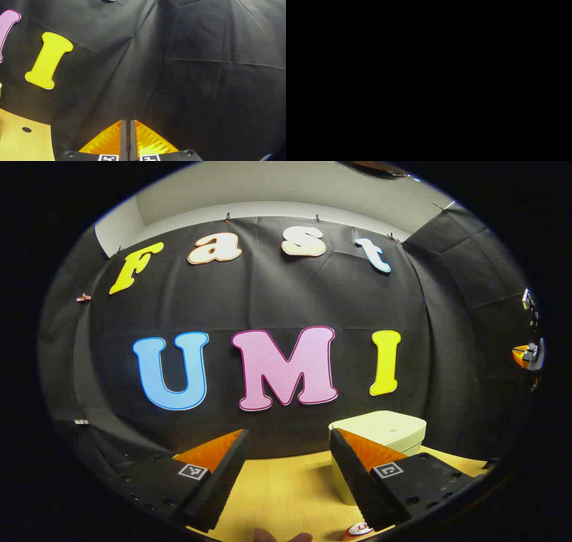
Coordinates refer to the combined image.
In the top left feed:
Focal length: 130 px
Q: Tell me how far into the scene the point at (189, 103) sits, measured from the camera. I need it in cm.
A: 44.3 centimeters.
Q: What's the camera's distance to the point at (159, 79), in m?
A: 0.591 meters.
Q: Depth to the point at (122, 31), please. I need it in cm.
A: 63.4 centimeters.
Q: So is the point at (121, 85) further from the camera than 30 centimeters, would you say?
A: Yep.
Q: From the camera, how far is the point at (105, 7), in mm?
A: 538 millimeters.
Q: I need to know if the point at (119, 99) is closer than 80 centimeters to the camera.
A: Yep.
